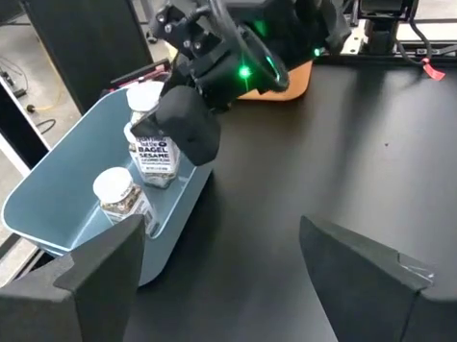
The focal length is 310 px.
> Should the end effector go left or right so it's aligned with the white-lidded spice jar at column 157, row 150?
Options: left | right
left
> Is the gripper going to be short of the white-lidded spice jar at column 157, row 150 even after moving 10 cm in the direction it points?
Options: Yes | No
Yes
